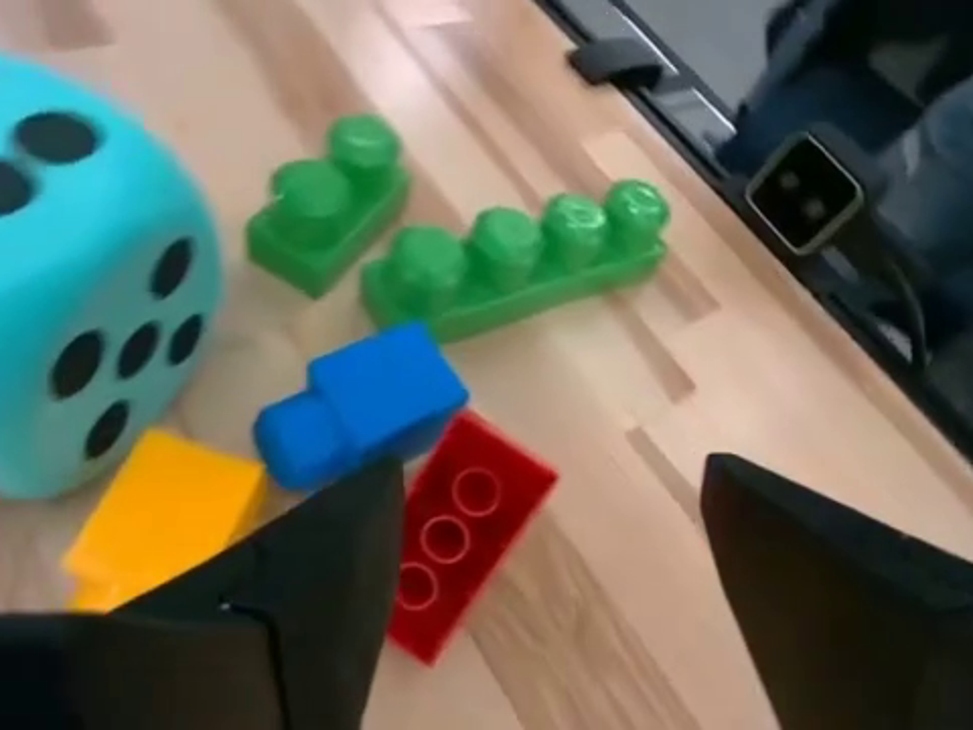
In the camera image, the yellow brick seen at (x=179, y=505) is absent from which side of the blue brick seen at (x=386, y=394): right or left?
right
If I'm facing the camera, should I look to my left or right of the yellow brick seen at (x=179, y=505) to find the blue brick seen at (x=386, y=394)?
left
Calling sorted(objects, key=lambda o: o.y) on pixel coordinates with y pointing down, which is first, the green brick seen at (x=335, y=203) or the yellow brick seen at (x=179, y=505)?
the green brick
